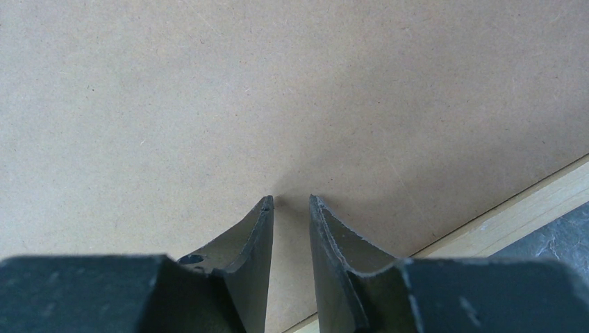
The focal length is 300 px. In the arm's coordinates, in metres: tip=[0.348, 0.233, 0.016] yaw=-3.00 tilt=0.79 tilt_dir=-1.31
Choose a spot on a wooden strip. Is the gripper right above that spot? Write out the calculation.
Wooden strip: pixel (559, 193)
Spot straight below the gripper: (291, 200)
Gap right in the picture ≈ 0.119 m
Gap up in the picture ≈ 0.007 m
Picture right, in the arm's axes = (cos(yaw), sin(yaw)) = (cos(-3.00), sin(-3.00)) = (-0.990, -0.141)
Picture up, in the arm's axes = (-sin(yaw), cos(yaw)) = (0.141, -0.990)
Move = gap right × picture right + gap up × picture up = 0.119 × (-0.990, -0.141) + 0.007 × (0.141, -0.990) = (-0.117, -0.024) m
New position = tip + move = (0.348, 0.233) + (-0.117, -0.024) = (0.231, 0.209) m
Distance to move = √((-0.117)² + (-0.024)²) = 0.119 m
Lined up (within 0.02 m)? 0.119 ≥ 0.02, so no
